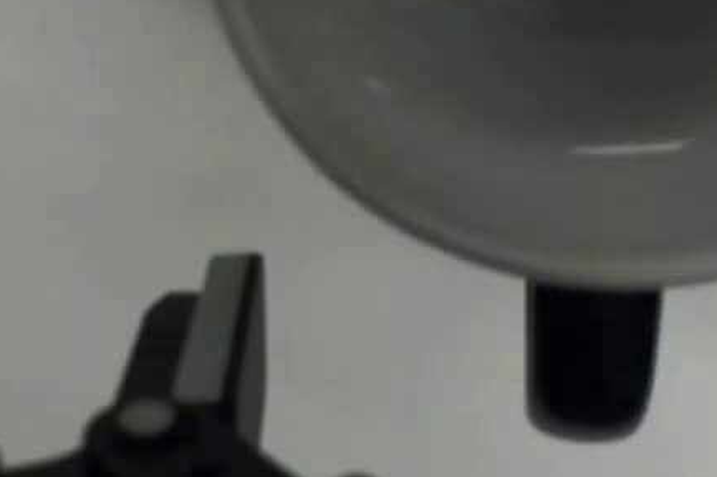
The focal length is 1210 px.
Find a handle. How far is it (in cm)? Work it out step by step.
Pixel: (593, 370)
Opposite edges: (525, 359), (654, 368)
Apparent size = sqrt((654 - 525)^2 + (368 - 359)^2) = 129 px
Physical size ≈ 1.8 cm
Distance = focal length * physical size / apparent size = 1210 * 1.8 / 129 = 16.9 cm
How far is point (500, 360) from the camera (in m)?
0.250
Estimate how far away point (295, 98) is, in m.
0.133
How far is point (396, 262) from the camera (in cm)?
24.3
